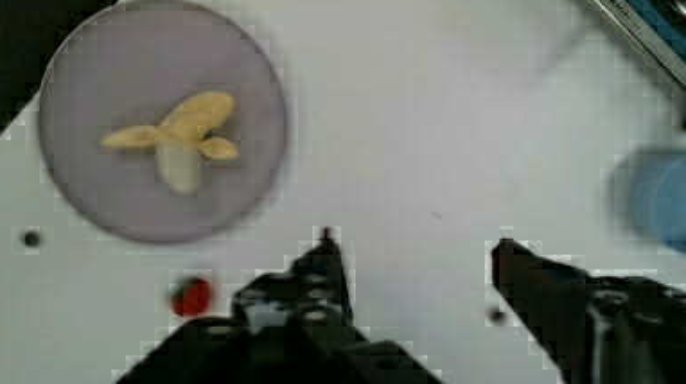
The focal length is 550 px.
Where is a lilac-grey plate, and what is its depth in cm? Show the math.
Location: (103, 69)
Opposite edges: (38, 121), (286, 121)
Size in the image = 286 - 38 = 248 px
Real size ≈ 23.6 cm
Depth = focal length × real size / size in the image = 550 × 23.6 / 248 = 52.3 cm
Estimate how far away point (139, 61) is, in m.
0.534
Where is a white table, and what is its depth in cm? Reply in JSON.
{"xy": [428, 115], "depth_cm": 55.5}
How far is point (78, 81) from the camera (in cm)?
52.8
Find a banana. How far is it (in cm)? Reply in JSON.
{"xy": [180, 137], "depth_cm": 52.6}
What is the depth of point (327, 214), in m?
0.555
